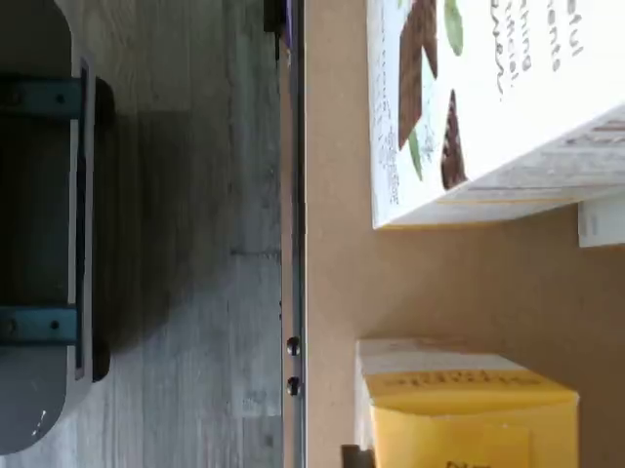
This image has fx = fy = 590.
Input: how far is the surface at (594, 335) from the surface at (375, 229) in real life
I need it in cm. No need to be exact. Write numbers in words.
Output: eleven centimetres
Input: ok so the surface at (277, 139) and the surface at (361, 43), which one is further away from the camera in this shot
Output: the surface at (277, 139)
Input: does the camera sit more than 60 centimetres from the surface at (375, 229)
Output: no
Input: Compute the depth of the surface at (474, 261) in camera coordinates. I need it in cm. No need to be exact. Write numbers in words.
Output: twenty-six centimetres
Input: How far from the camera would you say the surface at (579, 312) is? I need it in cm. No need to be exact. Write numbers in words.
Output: twenty-six centimetres
